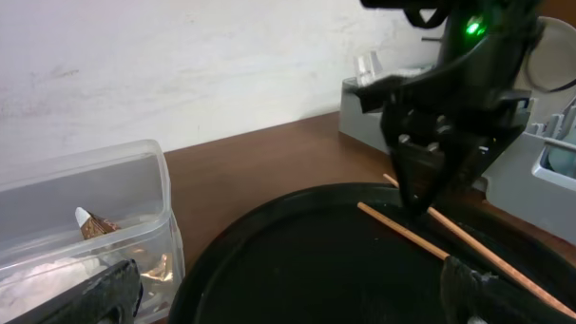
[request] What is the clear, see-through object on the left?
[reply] It is a transparent plastic container with a few items inside.
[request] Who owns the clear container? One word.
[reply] Unknown
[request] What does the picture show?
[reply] A black robotic device with a green light is above a round black surface with thin wooden sticks, with a clear plastic container on the left and a grey rack on the right.
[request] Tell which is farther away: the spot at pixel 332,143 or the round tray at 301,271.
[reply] the spot at pixel 332,143
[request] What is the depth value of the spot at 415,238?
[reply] 34.3 cm
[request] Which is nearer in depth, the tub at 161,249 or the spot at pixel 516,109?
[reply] the spot at pixel 516,109
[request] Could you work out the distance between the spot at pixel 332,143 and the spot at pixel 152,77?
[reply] 35.0 cm
